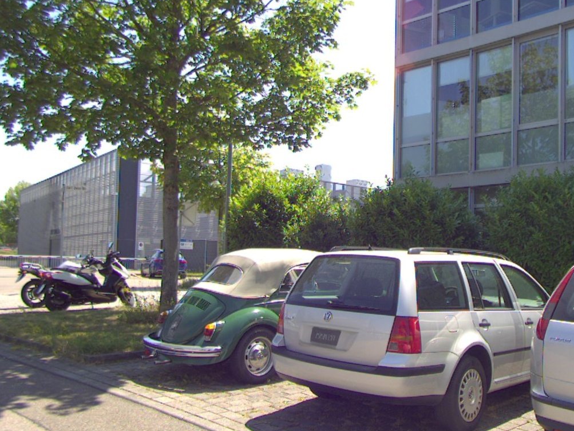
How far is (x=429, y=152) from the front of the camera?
1580 cm

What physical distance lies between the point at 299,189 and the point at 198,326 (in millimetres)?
9268

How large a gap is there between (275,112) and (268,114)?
0.57m

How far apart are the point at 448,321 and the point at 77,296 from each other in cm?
990

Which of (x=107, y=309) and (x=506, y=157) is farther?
(x=506, y=157)

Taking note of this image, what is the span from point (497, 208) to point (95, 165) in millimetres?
42654

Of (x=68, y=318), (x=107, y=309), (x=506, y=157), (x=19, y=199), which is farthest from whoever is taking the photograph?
(x=19, y=199)

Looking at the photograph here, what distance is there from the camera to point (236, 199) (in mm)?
15089

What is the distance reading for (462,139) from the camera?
49.9ft

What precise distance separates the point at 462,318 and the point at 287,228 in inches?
351

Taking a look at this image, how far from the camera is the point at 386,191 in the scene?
12.3 meters

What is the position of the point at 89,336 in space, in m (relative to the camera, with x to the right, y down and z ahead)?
(-2.69, 1.60, 7.91)

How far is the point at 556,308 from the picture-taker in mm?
3793

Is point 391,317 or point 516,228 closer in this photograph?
point 391,317

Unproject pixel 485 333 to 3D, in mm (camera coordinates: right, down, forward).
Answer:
(1806, 1026, 4950)

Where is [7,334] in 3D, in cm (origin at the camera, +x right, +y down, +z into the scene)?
(-401, 165, 843)

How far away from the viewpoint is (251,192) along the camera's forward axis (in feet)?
49.4

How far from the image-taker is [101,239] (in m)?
46.3

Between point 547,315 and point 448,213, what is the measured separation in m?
8.17

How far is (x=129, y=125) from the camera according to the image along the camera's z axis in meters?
11.8

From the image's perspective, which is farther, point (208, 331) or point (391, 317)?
point (208, 331)

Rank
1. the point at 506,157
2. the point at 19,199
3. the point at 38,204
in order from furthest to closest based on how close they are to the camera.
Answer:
the point at 19,199, the point at 38,204, the point at 506,157

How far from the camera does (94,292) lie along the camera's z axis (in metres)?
12.7
